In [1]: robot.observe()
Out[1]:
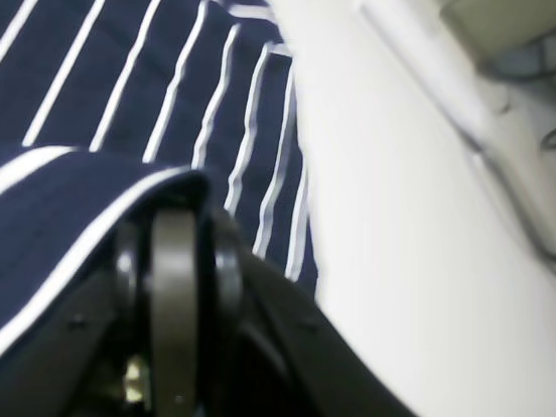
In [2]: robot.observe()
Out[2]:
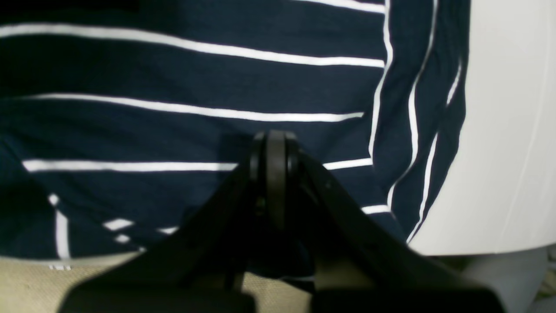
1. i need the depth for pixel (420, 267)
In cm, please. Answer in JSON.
{"answer_cm": 5.2}
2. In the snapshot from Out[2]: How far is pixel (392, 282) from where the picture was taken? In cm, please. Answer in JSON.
{"answer_cm": 4.8}
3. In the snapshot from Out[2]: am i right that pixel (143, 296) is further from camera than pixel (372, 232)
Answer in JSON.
{"answer": false}
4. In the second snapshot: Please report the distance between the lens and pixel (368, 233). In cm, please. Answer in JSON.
{"answer_cm": 6.2}
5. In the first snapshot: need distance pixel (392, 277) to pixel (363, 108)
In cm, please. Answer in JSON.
{"answer_cm": 15.1}
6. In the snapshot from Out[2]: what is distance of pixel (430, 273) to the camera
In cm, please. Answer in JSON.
{"answer_cm": 5.1}
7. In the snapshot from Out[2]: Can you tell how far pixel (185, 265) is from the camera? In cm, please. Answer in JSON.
{"answer_cm": 5.1}
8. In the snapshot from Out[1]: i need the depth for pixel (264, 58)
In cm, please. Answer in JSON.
{"answer_cm": 40.6}
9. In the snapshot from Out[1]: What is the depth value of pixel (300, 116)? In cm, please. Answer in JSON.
{"answer_cm": 42.7}
